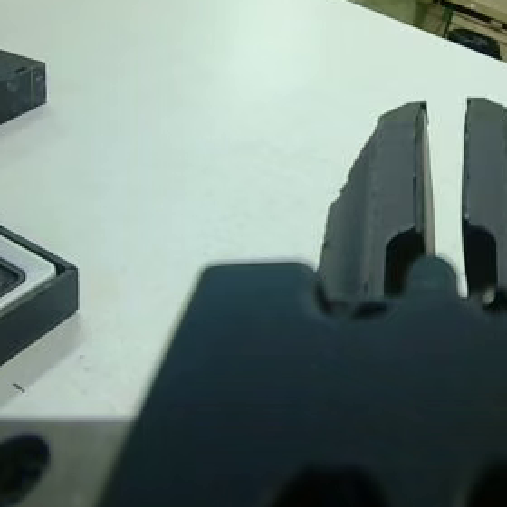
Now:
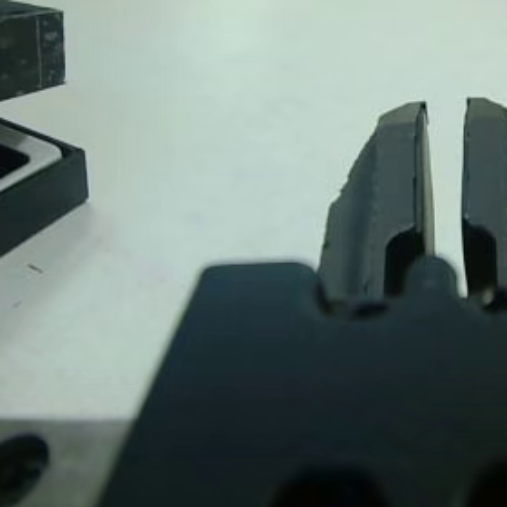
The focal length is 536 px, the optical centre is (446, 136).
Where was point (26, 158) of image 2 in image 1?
[21, 274]
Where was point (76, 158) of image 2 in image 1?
[70, 274]
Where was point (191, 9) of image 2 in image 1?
[207, 89]
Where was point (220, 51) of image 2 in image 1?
[228, 137]
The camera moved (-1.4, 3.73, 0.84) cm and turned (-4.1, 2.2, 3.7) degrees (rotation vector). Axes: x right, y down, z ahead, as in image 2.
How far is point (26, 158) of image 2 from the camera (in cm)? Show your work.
Same point in image 1: (21, 274)
Lens distortion: small
Without the rotation = (21, 274) rotated by (4.1, -2.2, -3.7) degrees = (3, 265)
Disparity in y = 265 - 158 = 107 px
Pixels from centre = 265 - 136 = 129 px
Depth = (focal length * move down - pixels from centre * move ahead) / disparity = (536 * 3.73 - 129 * 0.84) / 107 = (1999.28 - 108.36) / 107 = 1890.92 / 107 = 17.7 cm
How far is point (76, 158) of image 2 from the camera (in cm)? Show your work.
Same point in image 1: (70, 274)
Lens distortion: small
Without the rotation = (70, 274) rotated by (4.1, -2.2, -3.7) degrees = (54, 262)
Disparity in y = 262 - 158 = 104 px
Pixels from centre = 262 - 136 = 126 px
Depth = (focal length * move down - pixels from centre * move ahead) / disparity = (536 * 3.73 - 126 * 0.84) / 104 = (1999.28 - 105.84) / 104 = 1893.44 / 104 = 18.2 cm
